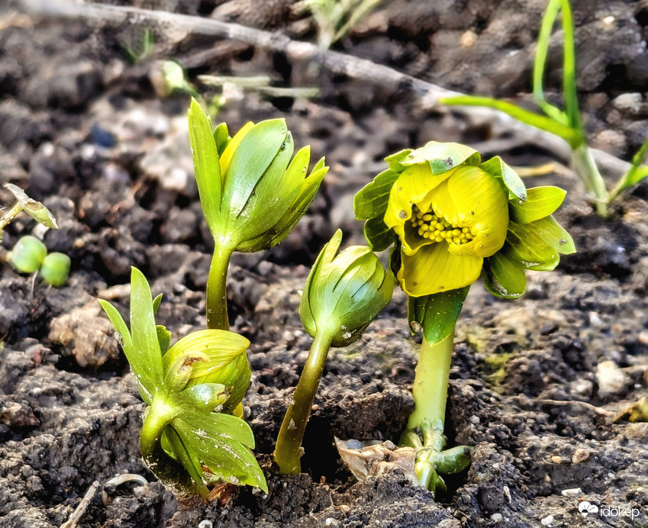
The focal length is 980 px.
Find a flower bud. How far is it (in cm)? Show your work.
Location: (250, 181)
Opposite edges: (194, 100), (287, 234)
Size in pixels = sqrt((287 - 194)**2 + (234 - 100)**2) = 163 px
Real size ~ 2.7 cm
Depth = focal length * real size / size in pixels = 980 * 2.7 / 163 = 16.2 cm
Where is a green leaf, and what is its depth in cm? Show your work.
Location: (206, 165)
Opposite edges: (195, 100), (215, 233)
Size in pixels = sqrt((215 - 195)**2 + (233 - 100)**2) = 134 px
Real size ~ 2.2 cm
Depth = focal length * real size / size in pixels = 980 * 2.2 / 134 = 16.1 cm
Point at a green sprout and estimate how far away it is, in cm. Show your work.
Location: (449, 257)
Opposite edges: (424, 486), (467, 147)
Size in pixels = sqrt((467 - 424)**2 + (486 - 147)**2) = 342 px
Real size ~ 5.9 cm
Depth = focal length * real size / size in pixels = 980 * 5.9 / 342 = 16.9 cm
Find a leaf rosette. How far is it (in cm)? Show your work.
Location: (188, 398)
Opposite edges: (133, 268), (225, 481)
Size in pixels = sqrt((225 - 133)**2 + (481 - 268)**2) = 232 px
Real size ~ 3.6 cm
Depth = focal length * real size / size in pixels = 980 * 3.6 / 232 = 15.2 cm
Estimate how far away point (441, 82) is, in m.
0.297
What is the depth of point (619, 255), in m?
0.240
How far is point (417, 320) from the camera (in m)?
0.176
